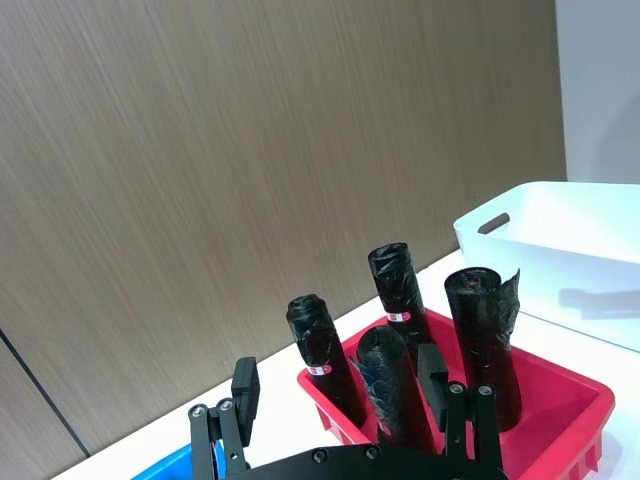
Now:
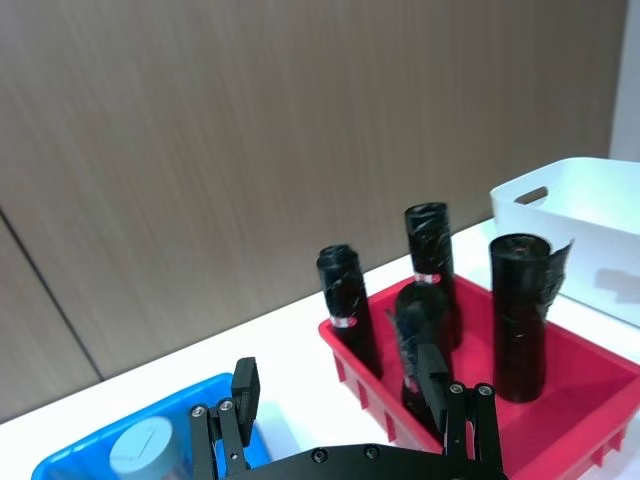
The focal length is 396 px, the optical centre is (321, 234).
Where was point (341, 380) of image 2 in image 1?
[326, 428]
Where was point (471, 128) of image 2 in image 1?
[431, 164]
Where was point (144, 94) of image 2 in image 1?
[112, 169]
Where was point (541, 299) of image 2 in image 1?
[499, 329]
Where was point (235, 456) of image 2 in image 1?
on the gripper
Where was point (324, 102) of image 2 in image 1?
[286, 157]
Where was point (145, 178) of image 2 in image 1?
[119, 248]
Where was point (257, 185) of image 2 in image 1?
[229, 242]
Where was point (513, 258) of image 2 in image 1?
[466, 292]
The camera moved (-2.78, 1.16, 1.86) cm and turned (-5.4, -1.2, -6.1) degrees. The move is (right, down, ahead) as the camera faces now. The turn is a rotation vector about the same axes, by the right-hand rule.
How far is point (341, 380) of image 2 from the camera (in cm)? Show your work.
Same point in image 1: (326, 428)
Lens distortion: small
With the camera's turn undone = (326, 428) rotated by (5.4, 1.2, 6.1) degrees = (316, 384)
Parallax in x = 316 - 341 = -25 px
Pixels from centre = 316 - 321 = -5 px
Depth = (focal length · move right - pixels from centre · move ahead) / parallax = (396 · (-2.78) - (-5) · 1.86) / (-25) = (-1100.88 - (-9.3)) / (-25) = -1091.58 / (-25) = 43.7 cm
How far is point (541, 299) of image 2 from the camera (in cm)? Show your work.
Same point in image 1: (499, 329)
Lens distortion: small
With the camera's turn undone = (499, 329) rotated by (5.4, 1.2, 6.1) degrees = (496, 310)
Parallax in x = 496 - 541 = -45 px
Pixels from centre = 496 - 321 = 175 px
Depth = (focal length · move right - pixels from centre · move ahead) / parallax = (396 · (-2.78) - 175 · 1.86) / (-45) = (-1100.88 - 325.5) / (-45) = -1426.38 / (-45) = 31.7 cm
